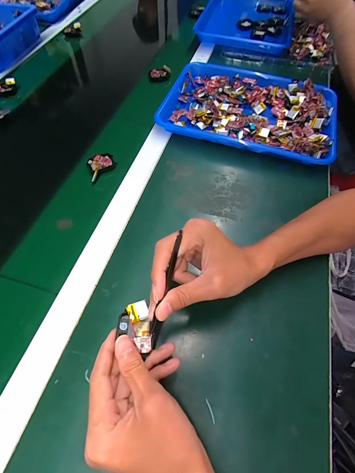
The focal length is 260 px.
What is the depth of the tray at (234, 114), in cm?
53.1
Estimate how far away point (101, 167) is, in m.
0.449
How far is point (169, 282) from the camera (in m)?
0.251
